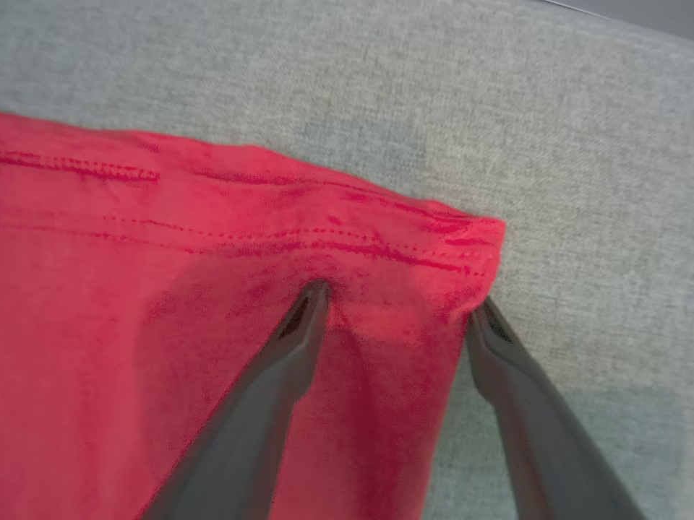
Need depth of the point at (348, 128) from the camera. around 0.116 m
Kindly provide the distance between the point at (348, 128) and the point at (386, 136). around 0.013 m
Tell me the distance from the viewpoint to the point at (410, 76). around 0.113 m
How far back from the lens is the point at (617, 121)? around 0.105 m
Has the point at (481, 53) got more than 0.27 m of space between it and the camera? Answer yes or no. no
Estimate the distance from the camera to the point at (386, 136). around 0.115 m
